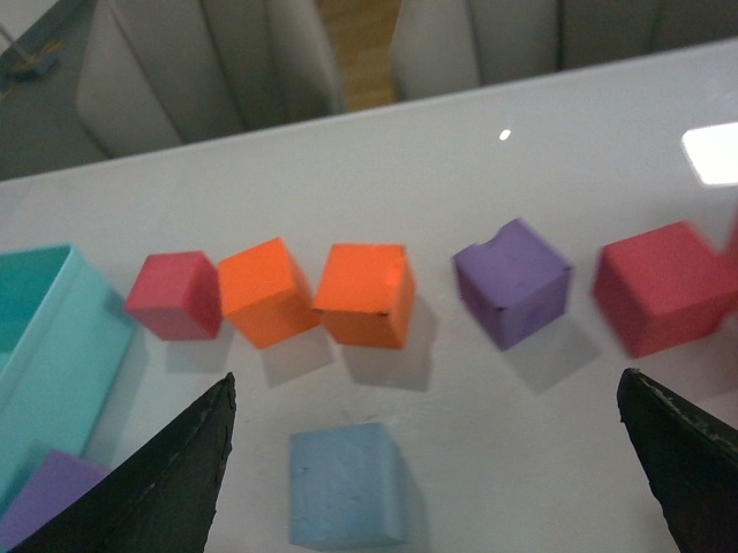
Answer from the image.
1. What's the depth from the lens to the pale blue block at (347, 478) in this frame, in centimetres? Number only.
26.6
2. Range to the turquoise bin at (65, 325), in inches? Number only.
15.1
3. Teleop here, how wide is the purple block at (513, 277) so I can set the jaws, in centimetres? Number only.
7.7
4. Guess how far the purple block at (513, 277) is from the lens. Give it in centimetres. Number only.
31.6
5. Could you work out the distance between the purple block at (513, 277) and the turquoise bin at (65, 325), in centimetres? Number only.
36.4
